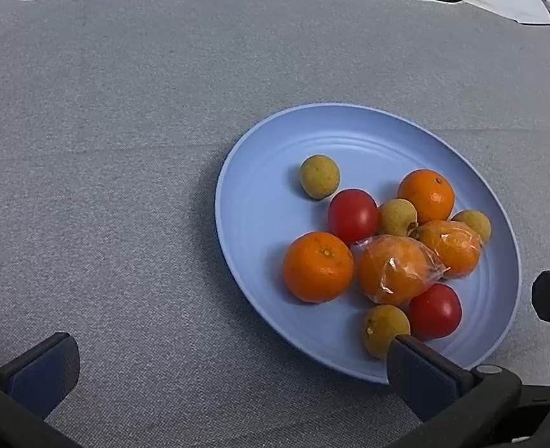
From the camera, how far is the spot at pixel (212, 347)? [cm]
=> 23.7 centimetres
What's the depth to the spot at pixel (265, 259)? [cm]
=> 26.9 centimetres
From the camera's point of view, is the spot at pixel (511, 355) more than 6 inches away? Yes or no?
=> Yes
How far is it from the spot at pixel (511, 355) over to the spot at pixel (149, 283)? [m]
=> 0.224 metres
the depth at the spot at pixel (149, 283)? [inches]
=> 9.8 inches
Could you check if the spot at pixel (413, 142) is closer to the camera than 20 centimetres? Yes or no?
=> No
